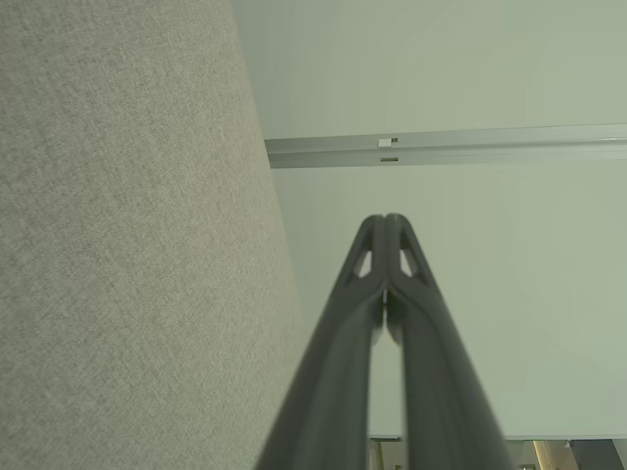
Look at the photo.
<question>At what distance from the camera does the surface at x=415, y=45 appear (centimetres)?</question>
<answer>About 59.1 centimetres from the camera.</answer>
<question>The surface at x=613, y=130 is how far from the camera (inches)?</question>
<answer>The camera is 23.1 inches from the surface at x=613, y=130.</answer>
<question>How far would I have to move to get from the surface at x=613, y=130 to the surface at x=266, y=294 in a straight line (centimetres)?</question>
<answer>Looks like 64.4 centimetres.</answer>
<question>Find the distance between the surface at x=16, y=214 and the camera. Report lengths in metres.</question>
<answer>Its depth is about 0.161 metres.</answer>
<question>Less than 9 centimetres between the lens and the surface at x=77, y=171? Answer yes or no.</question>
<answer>No.</answer>
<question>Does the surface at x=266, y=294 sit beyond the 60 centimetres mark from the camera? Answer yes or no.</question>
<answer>No.</answer>
